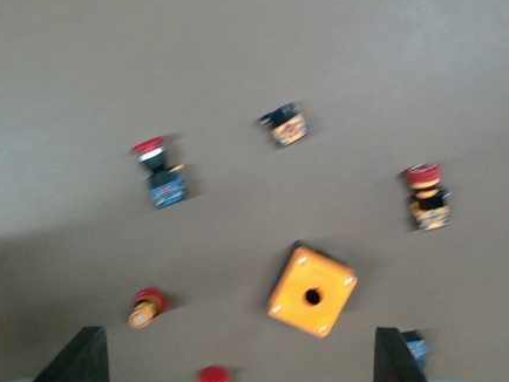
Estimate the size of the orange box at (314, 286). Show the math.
Real size ≈ 8.5 cm
Edge pixels: (295, 325), (329, 258)
Size in pixels = √((329 − 295)² + (325 − 258)²) = 75 px
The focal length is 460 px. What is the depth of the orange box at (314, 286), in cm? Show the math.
Distance from the camera = focal length × real size / size in pixels = 460 × 8.5 / 75 = 52.1 cm
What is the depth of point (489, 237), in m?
0.570
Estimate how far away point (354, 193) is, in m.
0.556
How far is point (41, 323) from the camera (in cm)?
57.5
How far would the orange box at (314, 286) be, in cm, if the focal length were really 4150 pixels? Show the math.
Distance from the camera = focal length × real size / size in pixels = 4150 × 8.5 / 75 = 470.3 cm
